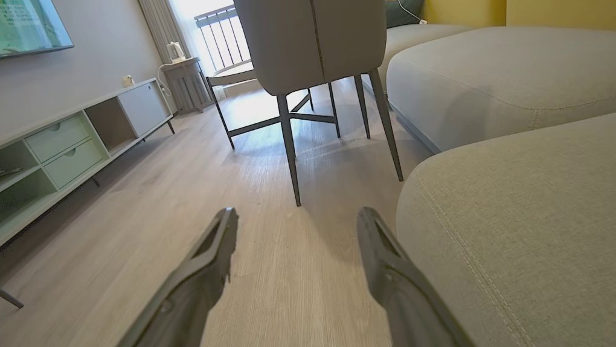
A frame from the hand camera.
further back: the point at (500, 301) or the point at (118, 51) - the point at (118, 51)
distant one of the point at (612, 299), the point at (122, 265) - the point at (122, 265)
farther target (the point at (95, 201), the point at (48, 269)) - the point at (95, 201)
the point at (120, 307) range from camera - 89 centimeters
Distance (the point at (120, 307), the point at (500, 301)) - 101 centimeters
